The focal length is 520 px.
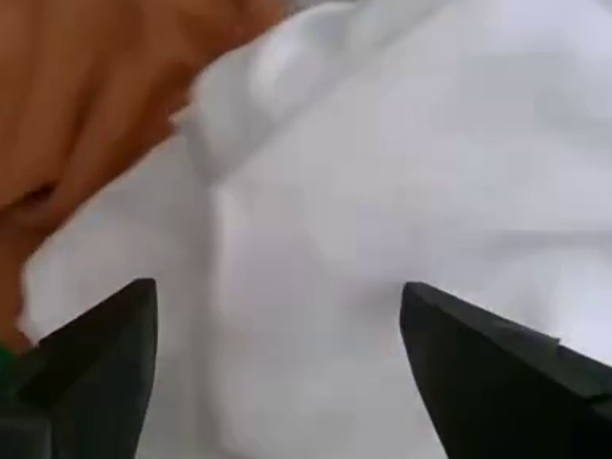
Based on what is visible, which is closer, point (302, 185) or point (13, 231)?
point (302, 185)

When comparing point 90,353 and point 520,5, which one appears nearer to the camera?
point 90,353

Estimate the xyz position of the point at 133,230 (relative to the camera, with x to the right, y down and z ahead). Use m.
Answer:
(-0.049, 0.000, 0.140)

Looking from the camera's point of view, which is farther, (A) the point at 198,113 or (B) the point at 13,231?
(B) the point at 13,231

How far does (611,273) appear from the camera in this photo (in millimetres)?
137

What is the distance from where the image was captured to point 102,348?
7.1 centimetres

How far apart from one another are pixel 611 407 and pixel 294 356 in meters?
0.074

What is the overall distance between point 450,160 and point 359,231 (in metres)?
0.027

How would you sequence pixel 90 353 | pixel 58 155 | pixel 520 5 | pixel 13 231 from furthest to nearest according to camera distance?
pixel 13 231 → pixel 58 155 → pixel 520 5 → pixel 90 353

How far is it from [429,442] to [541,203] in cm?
6.4

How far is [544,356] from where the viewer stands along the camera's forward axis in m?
0.078

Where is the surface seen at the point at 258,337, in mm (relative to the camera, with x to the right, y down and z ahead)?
(-12, 26, 127)

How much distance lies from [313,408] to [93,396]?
74 mm

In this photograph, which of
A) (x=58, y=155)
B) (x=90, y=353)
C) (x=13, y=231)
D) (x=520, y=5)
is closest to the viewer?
(x=90, y=353)

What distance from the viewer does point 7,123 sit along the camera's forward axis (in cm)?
15.1

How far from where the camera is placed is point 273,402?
129 mm

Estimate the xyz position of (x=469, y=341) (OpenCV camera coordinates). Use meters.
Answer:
(0.025, 0.018, 0.086)

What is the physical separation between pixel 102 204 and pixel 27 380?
9.0cm

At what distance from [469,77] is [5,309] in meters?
0.184

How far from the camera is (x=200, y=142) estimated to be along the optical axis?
12.6cm

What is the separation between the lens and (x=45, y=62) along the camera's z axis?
15.0cm

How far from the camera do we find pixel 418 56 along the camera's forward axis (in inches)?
4.63

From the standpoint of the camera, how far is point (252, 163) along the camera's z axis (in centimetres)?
11.8
